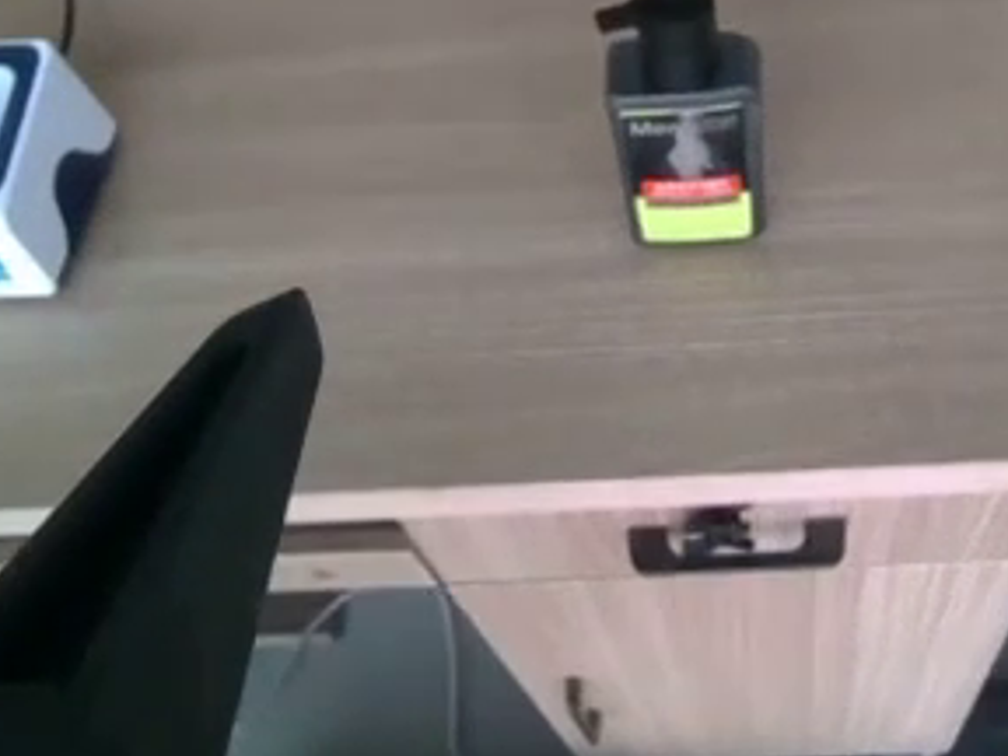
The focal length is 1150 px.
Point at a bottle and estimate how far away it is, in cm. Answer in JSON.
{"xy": [687, 68], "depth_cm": 43.8}
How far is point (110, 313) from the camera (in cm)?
54.4
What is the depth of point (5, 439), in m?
0.511
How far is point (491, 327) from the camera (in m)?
0.521
